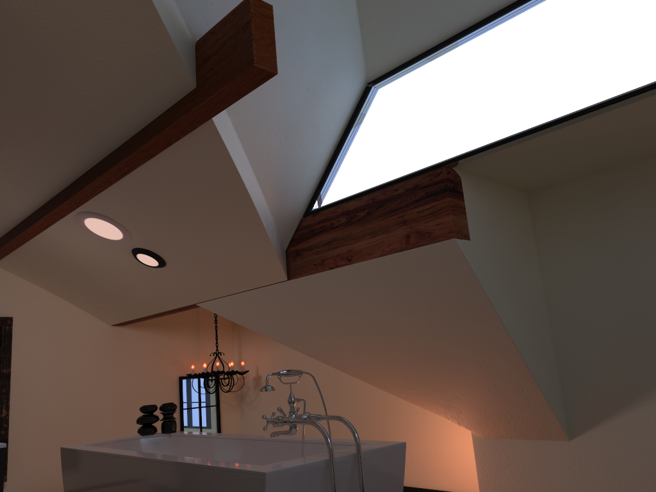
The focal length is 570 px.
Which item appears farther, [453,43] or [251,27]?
[453,43]

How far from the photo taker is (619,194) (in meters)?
2.86

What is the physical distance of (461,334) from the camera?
9.59ft

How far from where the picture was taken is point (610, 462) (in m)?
2.81

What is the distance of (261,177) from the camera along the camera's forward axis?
299cm

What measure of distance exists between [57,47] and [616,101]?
2.16 m

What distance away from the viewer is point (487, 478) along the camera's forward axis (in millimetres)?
3289

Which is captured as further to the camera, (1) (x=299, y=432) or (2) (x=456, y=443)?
(1) (x=299, y=432)

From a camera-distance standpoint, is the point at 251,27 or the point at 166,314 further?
the point at 166,314

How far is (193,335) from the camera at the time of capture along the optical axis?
5.85 meters

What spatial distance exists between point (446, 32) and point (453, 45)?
0.24 ft

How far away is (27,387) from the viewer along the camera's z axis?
4.70 metres

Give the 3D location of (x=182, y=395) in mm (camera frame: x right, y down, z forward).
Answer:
(-1441, 1255, 5614)

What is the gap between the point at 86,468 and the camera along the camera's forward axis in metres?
3.23

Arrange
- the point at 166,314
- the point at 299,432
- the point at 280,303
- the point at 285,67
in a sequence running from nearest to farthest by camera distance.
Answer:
the point at 285,67
the point at 280,303
the point at 166,314
the point at 299,432

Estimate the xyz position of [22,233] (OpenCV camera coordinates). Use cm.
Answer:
(-203, -23, 377)

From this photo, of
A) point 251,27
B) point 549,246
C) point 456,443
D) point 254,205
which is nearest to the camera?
point 251,27

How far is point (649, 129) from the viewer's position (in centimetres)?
244

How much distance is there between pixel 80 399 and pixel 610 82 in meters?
4.67

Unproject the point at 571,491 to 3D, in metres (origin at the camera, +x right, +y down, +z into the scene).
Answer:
(1.26, 1.15, 2.94)

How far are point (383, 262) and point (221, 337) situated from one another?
3.54 metres

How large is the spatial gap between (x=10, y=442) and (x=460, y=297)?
386 cm

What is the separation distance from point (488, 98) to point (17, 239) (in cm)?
321
